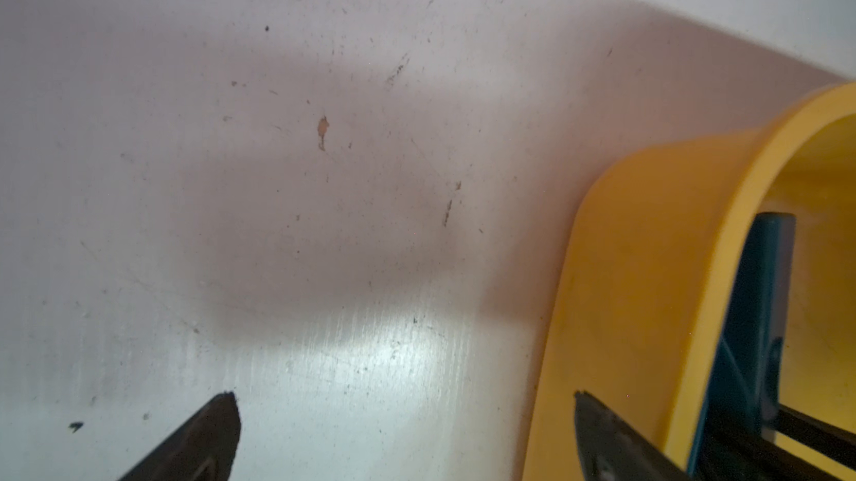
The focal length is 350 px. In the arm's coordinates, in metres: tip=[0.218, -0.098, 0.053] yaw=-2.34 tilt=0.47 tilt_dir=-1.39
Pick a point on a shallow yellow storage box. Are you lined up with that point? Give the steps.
Shallow yellow storage box: at (668, 210)
Where the gripper would land: (370, 345)
Offset right in the image ≈ 0.076 m
Offset up in the image ≈ 0.051 m
Image right, in the arm's axes = (cos(yaw), sin(yaw)) = (cos(-2.34), sin(-2.34)) = (-0.696, -0.718)
Image up, in the arm's axes = (-sin(yaw), cos(yaw)) = (0.718, -0.696)
Move = offset right · image right + offset up · image up = 0.076 · (-0.696, -0.718) + 0.051 · (0.718, -0.696) = (-0.016, -0.090) m
Goal = tip + move = (0.218, -0.098) + (-0.016, -0.090) = (0.202, -0.188) m
Length of the move = √((-0.016)² + (-0.090)²) = 0.091 m
Lined up (within 0.02 m)? 0.091 ≥ 0.02, so no
